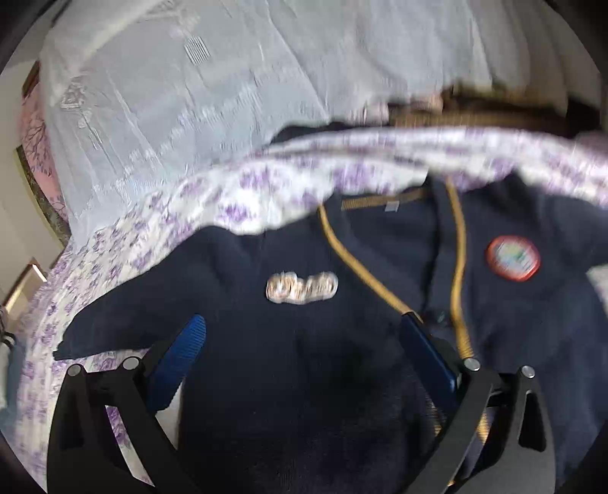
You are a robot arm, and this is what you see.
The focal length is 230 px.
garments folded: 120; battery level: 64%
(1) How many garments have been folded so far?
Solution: 120 garments
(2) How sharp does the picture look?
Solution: Soft and somewhat blurry
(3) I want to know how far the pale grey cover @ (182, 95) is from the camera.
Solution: about 44.5 cm
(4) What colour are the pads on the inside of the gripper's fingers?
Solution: The pads are blue.
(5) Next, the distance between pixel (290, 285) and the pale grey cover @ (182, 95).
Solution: about 58.8 cm
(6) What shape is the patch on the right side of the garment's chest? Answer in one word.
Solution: Round
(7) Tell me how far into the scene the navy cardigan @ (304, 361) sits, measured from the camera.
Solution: about 12.0 cm
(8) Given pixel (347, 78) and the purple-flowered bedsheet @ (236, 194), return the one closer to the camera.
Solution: the purple-flowered bedsheet @ (236, 194)
